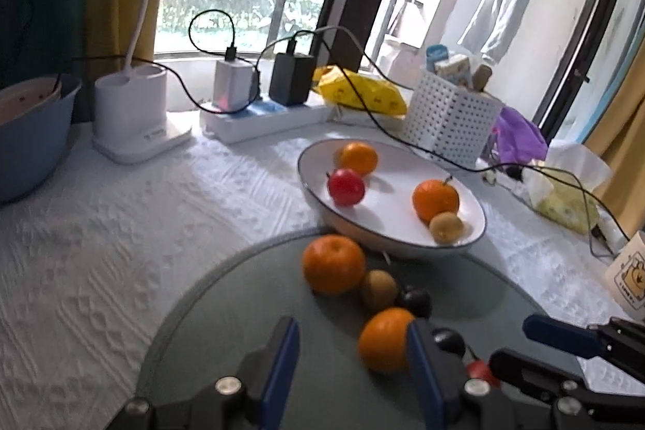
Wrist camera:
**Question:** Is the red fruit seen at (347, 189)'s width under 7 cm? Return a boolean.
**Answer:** True

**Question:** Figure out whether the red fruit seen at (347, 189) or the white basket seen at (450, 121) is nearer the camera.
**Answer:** The red fruit is the nearer one.

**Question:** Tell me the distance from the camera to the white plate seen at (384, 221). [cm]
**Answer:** Estimated at 27.0 cm.

